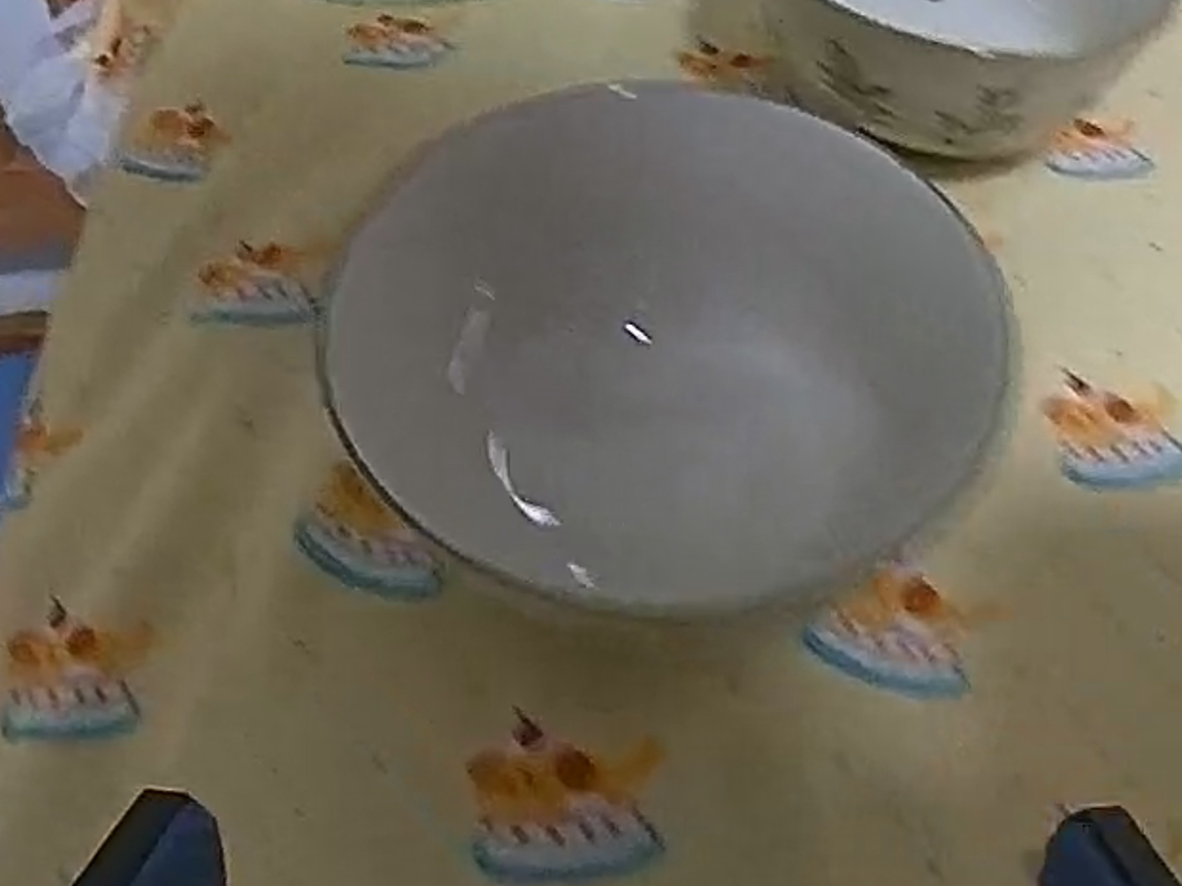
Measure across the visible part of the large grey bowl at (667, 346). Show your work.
Real span ≈ 12.8 cm
Edge pixels: (331, 284), (1007, 427)
Span in pixels = √((1007 - 331)² + (427 - 284)²) = 691 px
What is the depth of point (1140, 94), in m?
0.368
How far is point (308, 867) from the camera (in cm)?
22.7
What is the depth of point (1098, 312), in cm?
31.1
